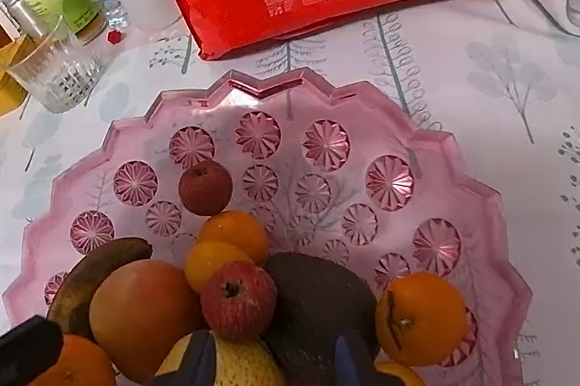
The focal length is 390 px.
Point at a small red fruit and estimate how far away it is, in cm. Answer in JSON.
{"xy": [240, 294], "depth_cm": 15.9}
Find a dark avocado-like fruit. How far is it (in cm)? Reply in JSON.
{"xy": [322, 300], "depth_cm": 16.8}
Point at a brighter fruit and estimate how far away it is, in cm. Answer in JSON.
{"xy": [422, 314], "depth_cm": 14.3}
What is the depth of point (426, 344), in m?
0.142
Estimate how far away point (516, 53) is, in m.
0.261
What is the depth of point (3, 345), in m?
0.091
